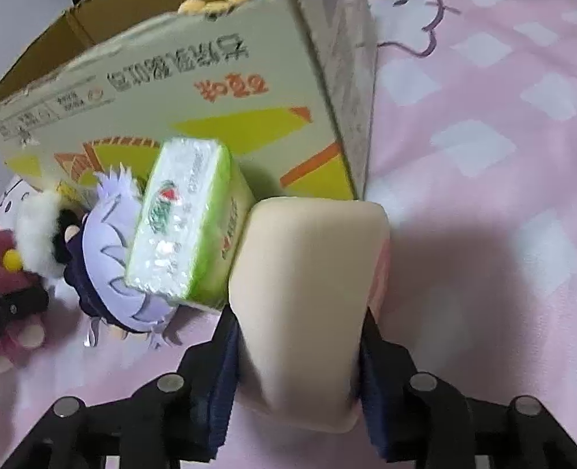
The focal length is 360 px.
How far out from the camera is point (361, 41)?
0.160 m

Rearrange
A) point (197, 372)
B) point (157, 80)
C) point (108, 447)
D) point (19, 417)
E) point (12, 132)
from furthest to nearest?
point (19, 417) > point (12, 132) > point (157, 80) > point (197, 372) > point (108, 447)

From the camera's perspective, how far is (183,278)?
0.329 feet

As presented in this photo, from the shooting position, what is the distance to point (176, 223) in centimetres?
10.6

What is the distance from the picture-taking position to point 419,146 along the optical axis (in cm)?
17.8

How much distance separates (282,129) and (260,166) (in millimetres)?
25

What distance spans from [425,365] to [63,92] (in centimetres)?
18.5

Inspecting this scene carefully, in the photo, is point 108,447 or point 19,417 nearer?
point 108,447

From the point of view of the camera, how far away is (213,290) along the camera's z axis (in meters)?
0.109

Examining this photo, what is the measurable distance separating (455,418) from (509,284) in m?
0.093

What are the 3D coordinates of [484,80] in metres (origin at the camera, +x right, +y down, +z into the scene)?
(0.123, -0.096, 0.184)

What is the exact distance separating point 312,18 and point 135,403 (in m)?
0.110

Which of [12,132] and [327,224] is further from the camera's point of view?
[12,132]

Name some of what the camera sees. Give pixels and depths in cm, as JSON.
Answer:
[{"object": "cream soft block", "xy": [307, 303], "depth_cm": 10.4}, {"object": "box", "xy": [212, 84], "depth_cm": 10.6}, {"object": "bed cover", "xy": [557, 187], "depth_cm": 14.1}, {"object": "green tissue pack", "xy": [185, 224], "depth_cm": 10.5}, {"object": "doll", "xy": [113, 257], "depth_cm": 13.6}]

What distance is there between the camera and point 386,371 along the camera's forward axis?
0.084 meters

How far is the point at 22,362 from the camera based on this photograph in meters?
0.206

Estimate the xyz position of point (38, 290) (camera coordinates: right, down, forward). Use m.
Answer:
(-0.177, 0.041, 0.206)

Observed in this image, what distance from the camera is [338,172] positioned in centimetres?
13.9
